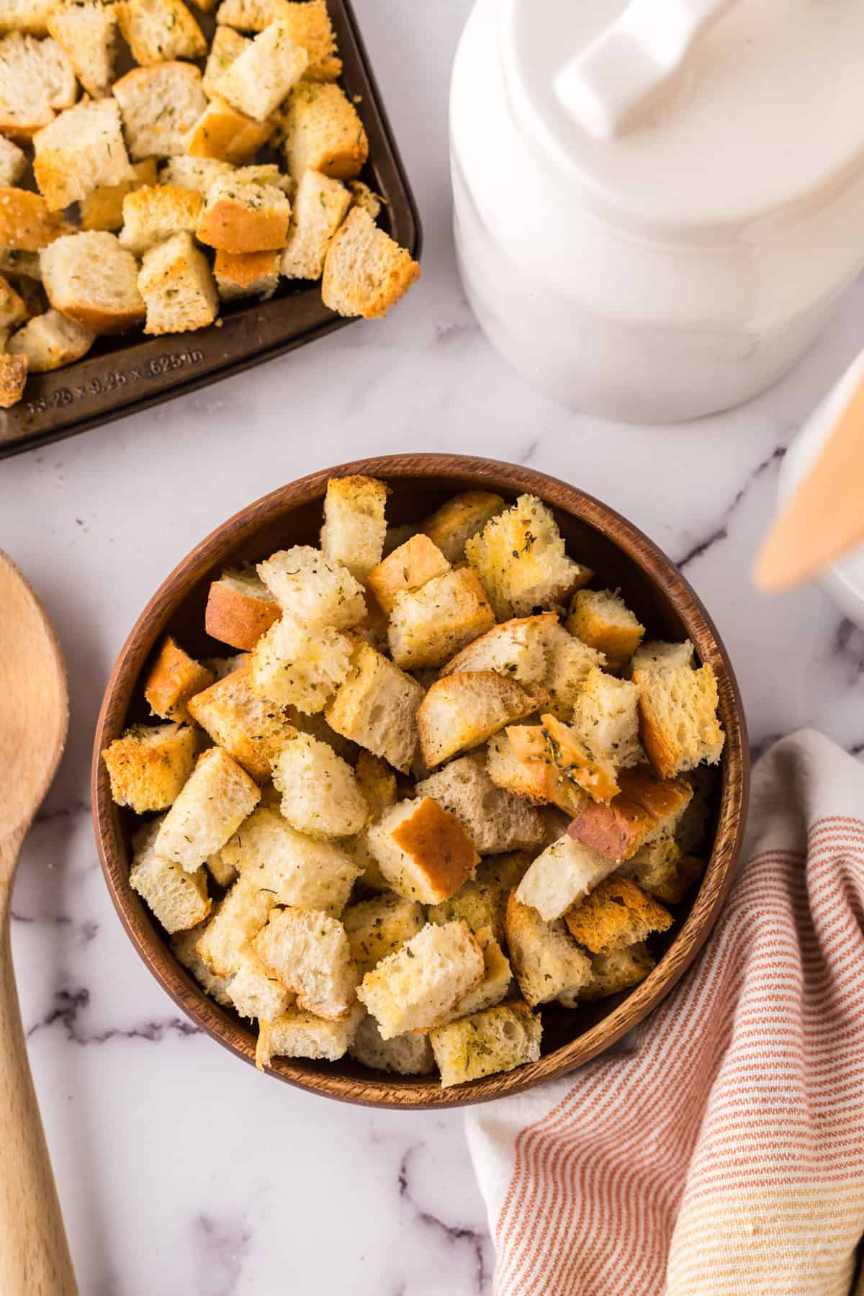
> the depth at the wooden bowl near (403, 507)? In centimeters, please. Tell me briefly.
The estimated depth of the wooden bowl near (403, 507) from the camera is 51.8 cm.
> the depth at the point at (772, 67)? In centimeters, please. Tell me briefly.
The estimated depth of the point at (772, 67) from the camera is 41.2 cm.
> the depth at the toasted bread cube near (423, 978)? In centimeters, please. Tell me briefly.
The estimated depth of the toasted bread cube near (423, 978) from the camera is 46.4 cm.
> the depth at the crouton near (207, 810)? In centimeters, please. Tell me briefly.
The estimated depth of the crouton near (207, 810) from the camera is 48.3 cm.
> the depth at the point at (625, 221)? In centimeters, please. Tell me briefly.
The estimated depth of the point at (625, 221) from the camera is 42.3 cm.
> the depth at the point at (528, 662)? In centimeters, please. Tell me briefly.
The estimated depth of the point at (528, 662) from the camera is 47.8 cm.
